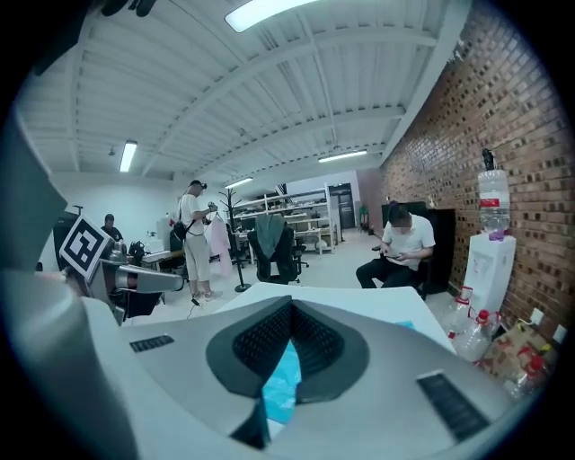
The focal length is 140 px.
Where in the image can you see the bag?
[285,382]

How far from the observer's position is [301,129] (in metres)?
2.203

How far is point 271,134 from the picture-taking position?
2.429 metres

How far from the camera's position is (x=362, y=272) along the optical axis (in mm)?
1206

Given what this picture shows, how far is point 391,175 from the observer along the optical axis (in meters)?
2.714

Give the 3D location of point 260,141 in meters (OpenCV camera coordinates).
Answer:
(-0.593, -1.822, 2.542)

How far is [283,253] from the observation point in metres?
1.423

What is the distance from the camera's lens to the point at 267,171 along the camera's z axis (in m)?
4.213

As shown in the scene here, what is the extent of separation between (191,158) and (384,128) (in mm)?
4515

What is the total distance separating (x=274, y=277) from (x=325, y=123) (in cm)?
261.1

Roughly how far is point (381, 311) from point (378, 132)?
141.22 inches

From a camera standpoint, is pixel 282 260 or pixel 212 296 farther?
pixel 212 296

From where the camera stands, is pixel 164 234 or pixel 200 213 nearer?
pixel 200 213

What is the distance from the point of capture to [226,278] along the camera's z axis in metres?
2.574

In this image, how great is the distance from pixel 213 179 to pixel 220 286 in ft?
11.548

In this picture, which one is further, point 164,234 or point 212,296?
point 164,234

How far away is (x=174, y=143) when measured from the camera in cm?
196.0

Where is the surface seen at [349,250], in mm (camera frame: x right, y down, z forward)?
(1656, 620, 3535)
